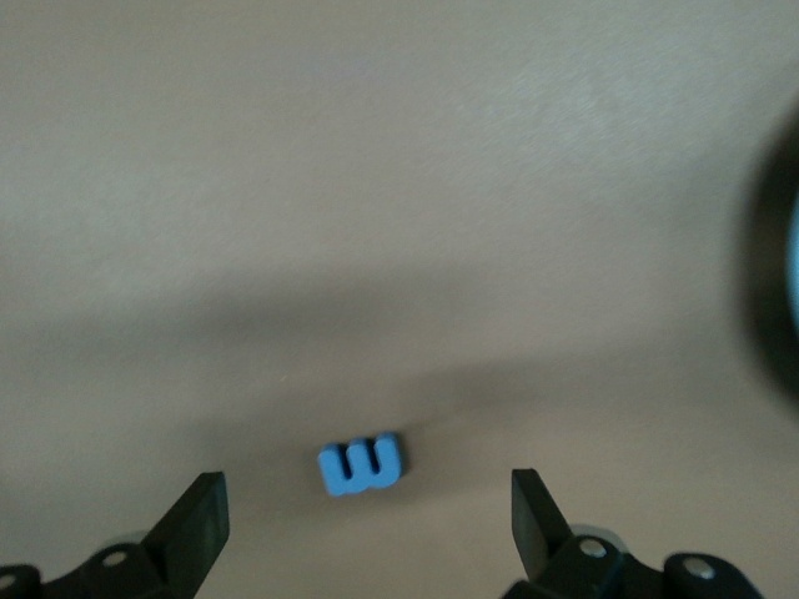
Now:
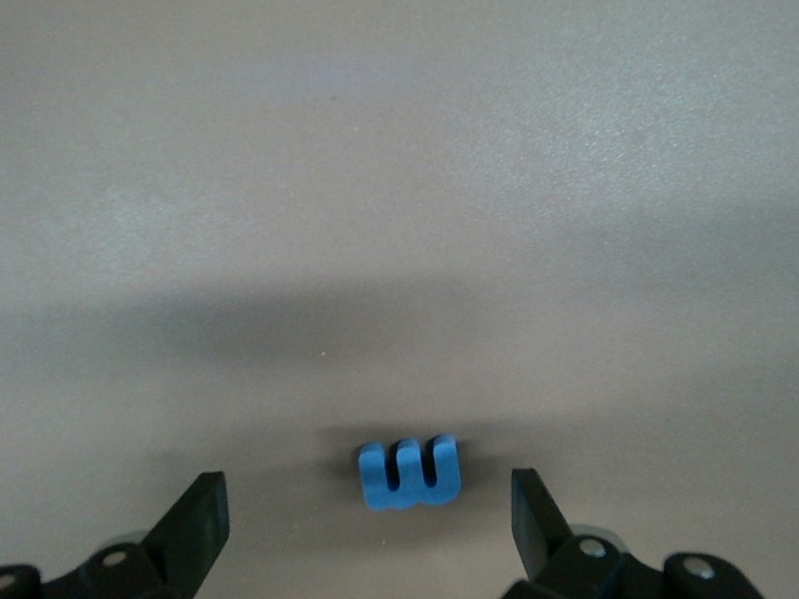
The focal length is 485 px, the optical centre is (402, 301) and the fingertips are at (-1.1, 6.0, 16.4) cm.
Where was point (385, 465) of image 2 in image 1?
[340, 460]
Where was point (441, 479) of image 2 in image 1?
[384, 467]
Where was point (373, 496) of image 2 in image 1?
[333, 484]
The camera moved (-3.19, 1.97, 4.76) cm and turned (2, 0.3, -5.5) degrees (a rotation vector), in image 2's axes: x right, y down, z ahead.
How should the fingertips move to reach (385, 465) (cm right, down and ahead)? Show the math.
Same point in image 1: (340, 460)
Lens distortion: small
Corrected for the turn = (340, 460) rotated by (-2, -0.3, 5.5) degrees = (321, 472)
Disparity in x = 321 − 385 = -64 px
Pixels from centre = 321 − 402 = -81 px
Depth = (focal length × move right − pixels from centre × move ahead) / disparity = (485 × (-3.19) − (-81) × 4.76) / (-64) = (-1547.15 − (-385.56)) / (-64) = -1161.59 / (-64) = 18.1 cm
Right of the camera = (x − centre x) × depth / focal length = (385 − 402) × 18.1 / 485 = -0.6 cm
Down from the camera = (y − centre y) × depth / focal length = (465 − 301) × 18.1 / 485 = 6.1 cm
Offset = (right, down, depth) − fingertips = (-0.6, 6.1, 18.1) − (-1.1, 6.0, 16.4) = (0.5, 0.1, 1.7) cm
Would closing now pinch that exact spot? no
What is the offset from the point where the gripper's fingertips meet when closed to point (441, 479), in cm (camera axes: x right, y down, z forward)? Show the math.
Same point in image 1: (384, 467)
Lens distortion: small
Corrected for the turn = (384, 467) rotated by (-2, -0.3, 5.5) degrees = (364, 484)
Disparity in x = 364 − 441 = -77 px
Pixels from centre = 364 − 402 = -38 px
Depth = (focal length × move right − pixels from centre × move ahead) / disparity = (485 × (-3.19) − (-38) × 4.76) / (-77) = (-1547.15 − (-180.88)) / (-77) = -1366.27 / (-77) = 17.7 cm
Right of the camera = (x − centre x) × depth / focal length = (441 − 402) × 17.7 / 485 = 1.4 cm
Down from the camera = (y − centre y) × depth / focal length = (479 − 301) × 17.7 / 485 = 6.5 cm
Offset = (right, down, depth) − fingertips = (1.4, 6.5, 17.7) − (-1.1, 6.0, 16.4) = (2.5, 0.5, 1.3) cm
Would closing now pinch that exact spot? maybe
